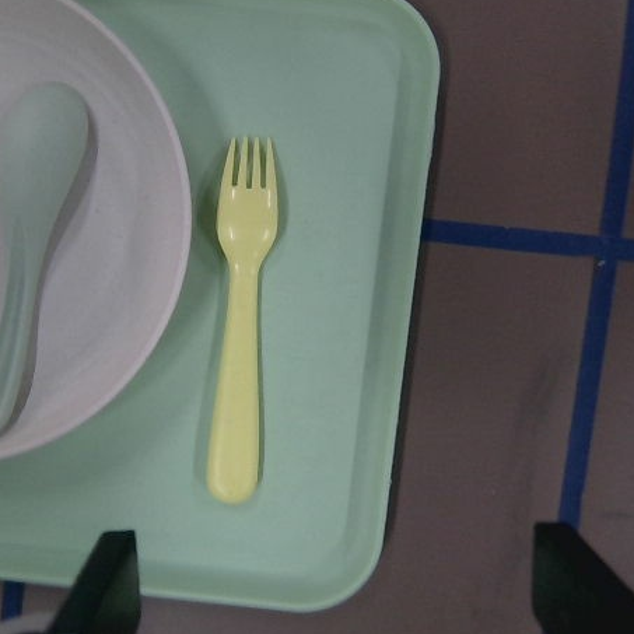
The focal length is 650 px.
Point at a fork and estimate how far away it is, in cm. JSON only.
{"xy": [247, 206], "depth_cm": 27.6}
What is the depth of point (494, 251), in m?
0.284
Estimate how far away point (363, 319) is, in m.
0.284
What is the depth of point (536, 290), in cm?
28.4
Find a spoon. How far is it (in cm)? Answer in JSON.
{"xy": [42, 133], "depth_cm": 27.8}
